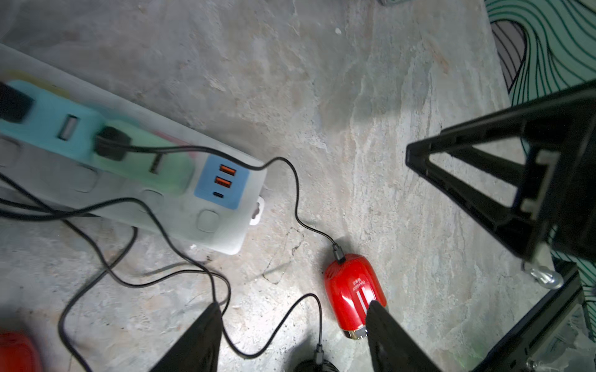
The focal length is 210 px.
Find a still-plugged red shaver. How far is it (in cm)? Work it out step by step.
Location: (352, 287)
Edge pixels: (328, 299), (377, 280)
Apparent span = √((377 − 328)² + (299 − 280)²) = 53 px
Physical span ≈ 5.2 cm
Depth = focal length × physical span / apparent span = 210 × 5.2 / 53 = 20.6 cm
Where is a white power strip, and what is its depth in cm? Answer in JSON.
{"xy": [63, 181], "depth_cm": 13.7}
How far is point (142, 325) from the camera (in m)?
0.169
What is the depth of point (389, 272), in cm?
24.9
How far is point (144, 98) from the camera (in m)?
0.183
